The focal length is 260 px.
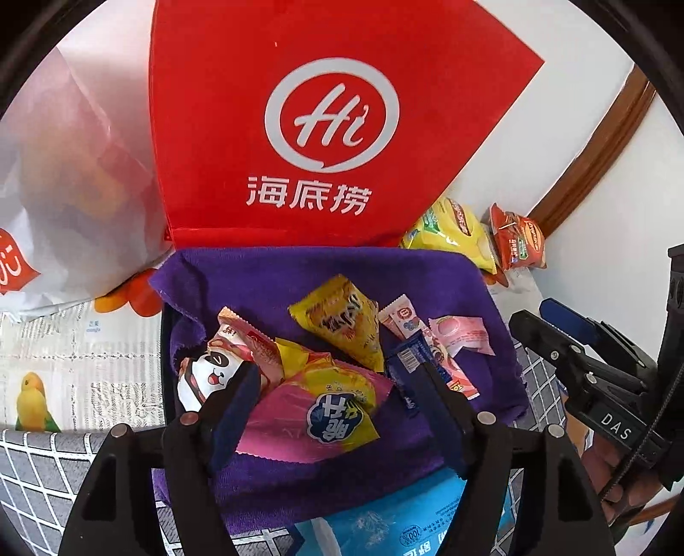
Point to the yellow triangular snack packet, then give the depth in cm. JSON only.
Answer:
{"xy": [342, 325], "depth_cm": 19.6}

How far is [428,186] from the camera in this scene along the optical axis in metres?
0.194

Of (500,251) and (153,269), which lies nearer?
(153,269)

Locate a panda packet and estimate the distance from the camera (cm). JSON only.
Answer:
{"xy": [205, 372], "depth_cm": 12.8}

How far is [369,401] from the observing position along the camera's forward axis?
6.04 inches

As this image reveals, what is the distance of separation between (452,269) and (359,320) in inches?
6.67

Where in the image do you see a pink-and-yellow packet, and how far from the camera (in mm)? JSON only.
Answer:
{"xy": [329, 411], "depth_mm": 134}

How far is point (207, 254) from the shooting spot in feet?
0.642

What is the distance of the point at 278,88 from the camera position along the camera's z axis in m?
0.107

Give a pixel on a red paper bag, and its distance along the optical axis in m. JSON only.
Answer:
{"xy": [321, 128], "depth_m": 0.138}

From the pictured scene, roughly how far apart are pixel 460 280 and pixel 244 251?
245 mm

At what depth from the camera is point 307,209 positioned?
197 millimetres

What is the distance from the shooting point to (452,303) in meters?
0.290

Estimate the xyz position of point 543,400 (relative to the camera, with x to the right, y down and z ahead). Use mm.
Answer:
(301, 150, 274)

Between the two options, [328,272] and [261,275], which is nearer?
[261,275]

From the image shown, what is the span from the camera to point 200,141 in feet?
0.403

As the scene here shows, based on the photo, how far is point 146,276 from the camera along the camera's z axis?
0.660ft

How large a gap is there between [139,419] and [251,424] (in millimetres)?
109

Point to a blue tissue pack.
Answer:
(406,522)

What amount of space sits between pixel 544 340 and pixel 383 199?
158 mm

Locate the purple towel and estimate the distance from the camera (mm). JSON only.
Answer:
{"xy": [299, 274], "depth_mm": 240}

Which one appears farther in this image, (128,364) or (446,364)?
(446,364)

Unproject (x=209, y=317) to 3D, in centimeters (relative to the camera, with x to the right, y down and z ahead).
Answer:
(-10.5, 1.7, 19.8)
